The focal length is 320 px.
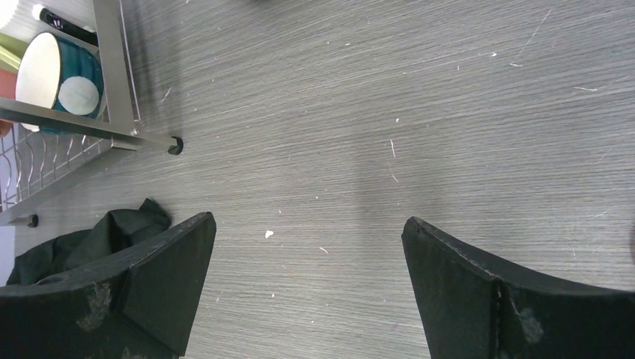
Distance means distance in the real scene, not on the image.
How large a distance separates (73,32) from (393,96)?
0.364 metres

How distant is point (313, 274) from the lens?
1.022 feet

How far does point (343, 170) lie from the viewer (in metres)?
0.302

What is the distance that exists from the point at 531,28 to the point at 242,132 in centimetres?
27.7

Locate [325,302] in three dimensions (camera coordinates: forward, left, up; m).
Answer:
(0.304, -0.011, -0.112)

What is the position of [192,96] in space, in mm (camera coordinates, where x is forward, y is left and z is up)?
(400, 150, 108)

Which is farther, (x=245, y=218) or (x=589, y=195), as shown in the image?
(x=245, y=218)

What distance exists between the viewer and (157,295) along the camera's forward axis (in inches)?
3.79

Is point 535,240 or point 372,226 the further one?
point 372,226

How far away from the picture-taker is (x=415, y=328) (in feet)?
0.870

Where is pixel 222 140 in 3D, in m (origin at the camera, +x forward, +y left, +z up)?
(0.374, 0.105, 0.050)

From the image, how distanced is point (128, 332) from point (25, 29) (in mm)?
442

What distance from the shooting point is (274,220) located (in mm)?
335

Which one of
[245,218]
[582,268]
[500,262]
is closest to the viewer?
[500,262]

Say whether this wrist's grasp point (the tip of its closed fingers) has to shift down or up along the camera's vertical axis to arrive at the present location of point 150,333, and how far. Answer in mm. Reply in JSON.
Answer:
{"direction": "down", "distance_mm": 25}

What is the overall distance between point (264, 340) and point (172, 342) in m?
0.251

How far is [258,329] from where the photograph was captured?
0.337m

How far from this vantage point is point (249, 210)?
35.1 cm

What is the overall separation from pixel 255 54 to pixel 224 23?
0.222 feet

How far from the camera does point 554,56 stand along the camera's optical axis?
231mm

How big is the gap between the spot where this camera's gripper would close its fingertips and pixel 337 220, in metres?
0.156

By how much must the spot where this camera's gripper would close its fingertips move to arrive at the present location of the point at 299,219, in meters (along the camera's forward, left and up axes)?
(0.172, 0.011, -0.018)

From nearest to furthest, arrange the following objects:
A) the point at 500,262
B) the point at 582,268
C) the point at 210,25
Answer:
the point at 500,262 → the point at 582,268 → the point at 210,25

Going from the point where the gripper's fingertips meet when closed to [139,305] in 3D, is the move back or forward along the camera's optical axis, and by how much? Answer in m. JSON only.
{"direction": "back", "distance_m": 0.063}

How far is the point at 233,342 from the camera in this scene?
352 millimetres

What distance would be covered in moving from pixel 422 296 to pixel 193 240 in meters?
0.090

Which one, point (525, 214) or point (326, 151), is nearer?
point (525, 214)
